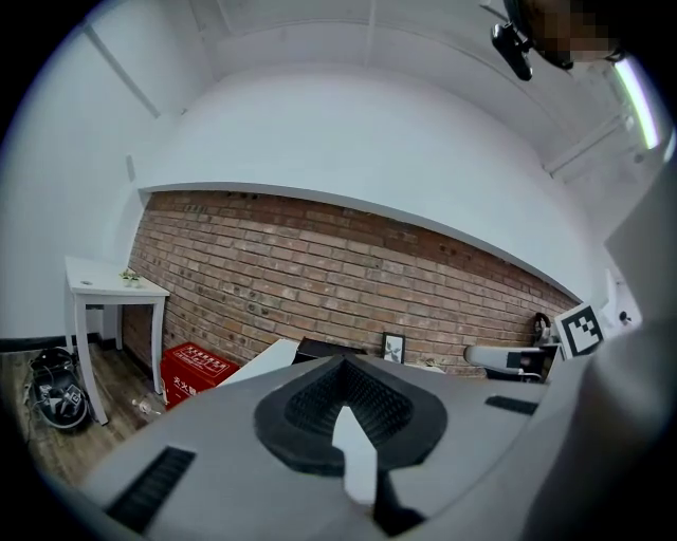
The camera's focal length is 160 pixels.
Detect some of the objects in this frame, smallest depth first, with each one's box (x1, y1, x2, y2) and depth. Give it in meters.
1. black box: [292, 338, 367, 365]; 0.482 m
2. white side table: [218, 339, 299, 387]; 0.540 m
3. framed plant picture: [382, 333, 405, 363]; 0.669 m

